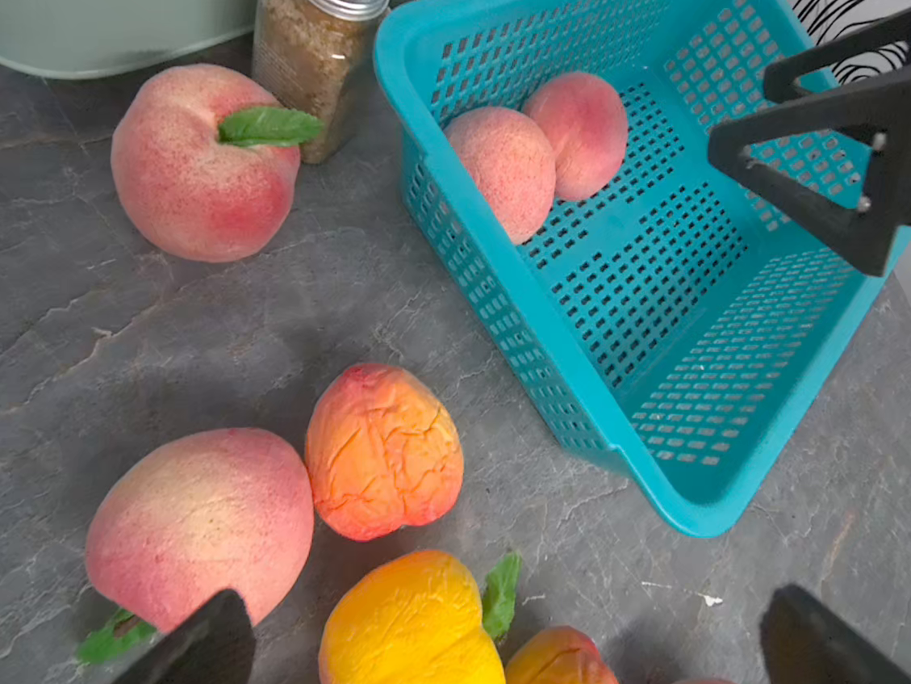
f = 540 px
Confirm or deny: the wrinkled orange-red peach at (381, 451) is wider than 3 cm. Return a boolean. true
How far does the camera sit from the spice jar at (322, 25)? 23.4 cm
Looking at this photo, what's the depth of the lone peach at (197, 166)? 21.6 cm
